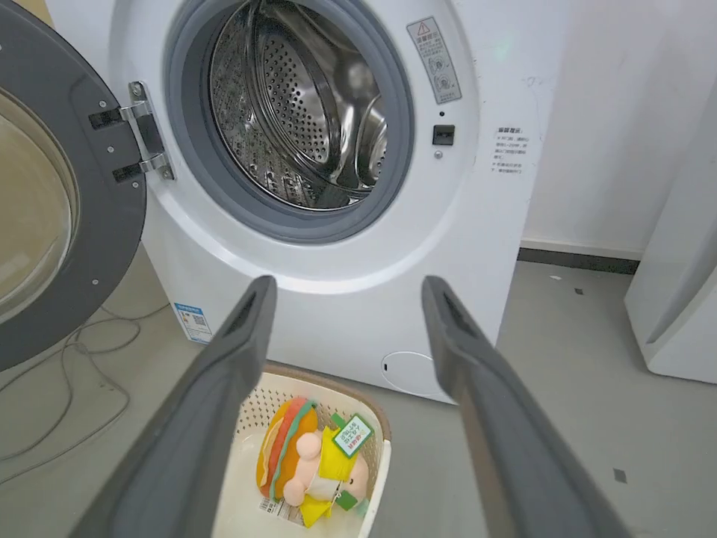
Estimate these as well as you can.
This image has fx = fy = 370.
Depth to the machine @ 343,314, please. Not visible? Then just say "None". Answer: approximately 58.6 centimetres
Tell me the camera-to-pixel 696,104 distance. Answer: approximately 69.9 centimetres
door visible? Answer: yes
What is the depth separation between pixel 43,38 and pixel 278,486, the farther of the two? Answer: approximately 13.1 centimetres
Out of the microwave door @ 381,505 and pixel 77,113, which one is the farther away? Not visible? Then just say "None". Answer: None
